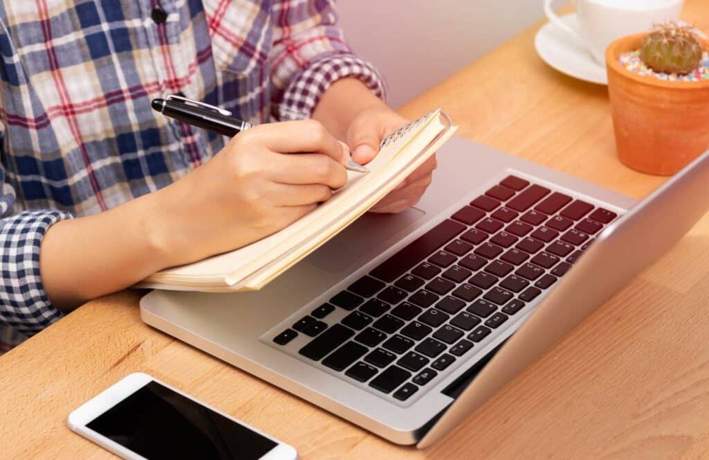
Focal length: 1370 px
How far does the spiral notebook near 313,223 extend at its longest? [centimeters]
I'd say 21.4 centimeters.
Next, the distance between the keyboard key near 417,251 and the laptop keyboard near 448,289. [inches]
They're about 2.0 inches apart.
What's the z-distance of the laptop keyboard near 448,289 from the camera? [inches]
34.1 inches from the camera.
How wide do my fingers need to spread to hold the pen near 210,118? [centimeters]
The pen near 210,118: about 1.4 centimeters.
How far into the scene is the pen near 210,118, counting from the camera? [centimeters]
It's 88.7 centimeters away.
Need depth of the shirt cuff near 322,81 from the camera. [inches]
About 45.0 inches from the camera.
